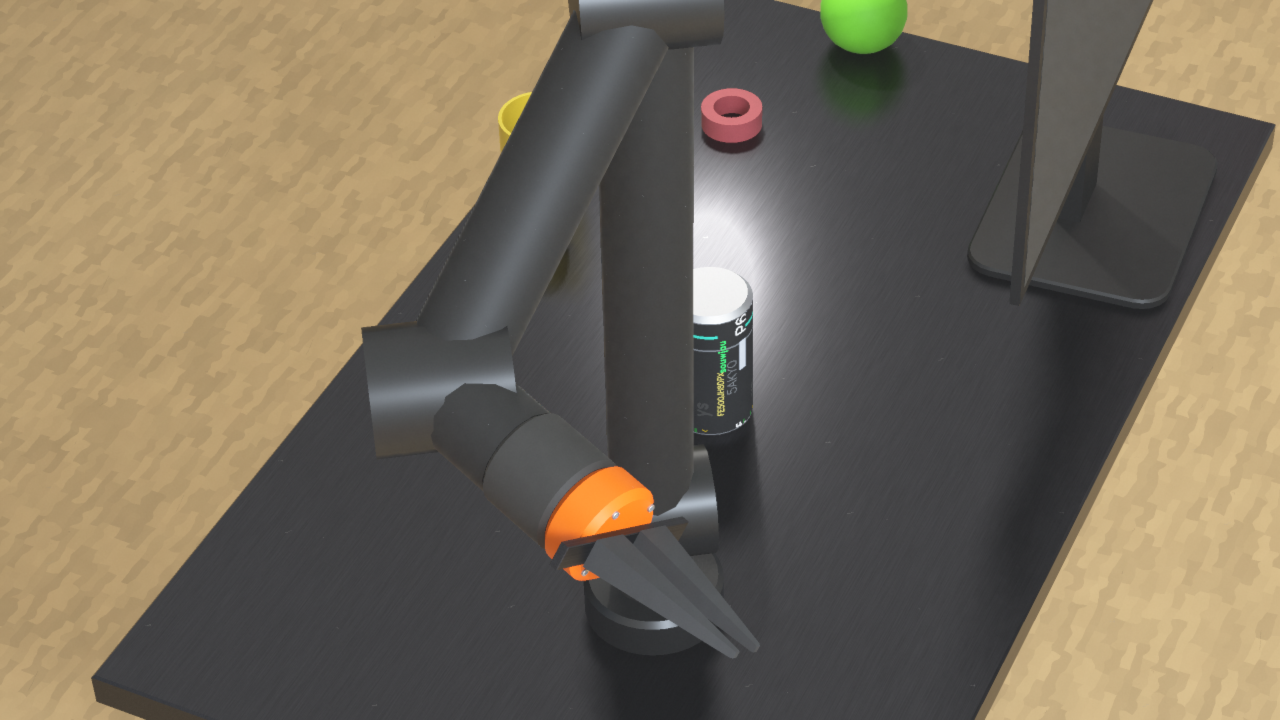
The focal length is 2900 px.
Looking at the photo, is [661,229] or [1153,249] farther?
[1153,249]

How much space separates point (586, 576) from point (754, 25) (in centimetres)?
112.1

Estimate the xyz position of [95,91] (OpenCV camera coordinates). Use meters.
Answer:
(-0.713, -0.352, 3.794)

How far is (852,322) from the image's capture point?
2345mm

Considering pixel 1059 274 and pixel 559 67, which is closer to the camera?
pixel 559 67

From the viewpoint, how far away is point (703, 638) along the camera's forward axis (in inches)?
62.17

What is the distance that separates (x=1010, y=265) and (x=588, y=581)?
1.660 ft

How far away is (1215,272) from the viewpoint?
136.41 inches

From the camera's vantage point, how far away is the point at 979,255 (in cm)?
238.8

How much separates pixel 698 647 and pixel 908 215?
0.521m

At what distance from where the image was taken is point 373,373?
5.431 ft

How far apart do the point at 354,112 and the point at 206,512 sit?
2.420 feet

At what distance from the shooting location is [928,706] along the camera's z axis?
6.685 feet

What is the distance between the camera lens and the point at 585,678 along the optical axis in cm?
206.5

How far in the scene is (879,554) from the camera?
2.149m

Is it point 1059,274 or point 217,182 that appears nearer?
point 1059,274

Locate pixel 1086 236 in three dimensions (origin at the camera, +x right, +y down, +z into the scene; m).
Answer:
(0.370, -0.102, 2.403)
